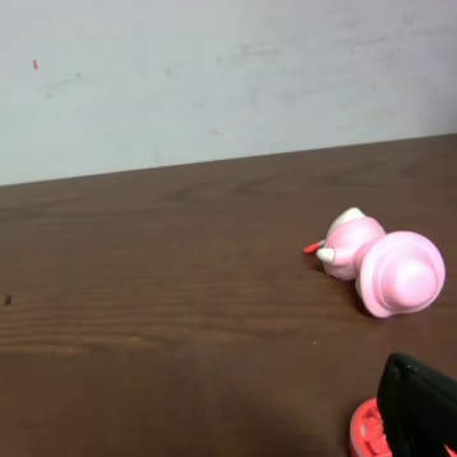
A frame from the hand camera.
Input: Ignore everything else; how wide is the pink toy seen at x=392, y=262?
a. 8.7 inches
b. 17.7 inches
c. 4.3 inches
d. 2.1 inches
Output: d
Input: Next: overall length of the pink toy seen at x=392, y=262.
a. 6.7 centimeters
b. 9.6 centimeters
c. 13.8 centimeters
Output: b
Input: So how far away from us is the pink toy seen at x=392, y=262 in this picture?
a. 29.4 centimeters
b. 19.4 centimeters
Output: a
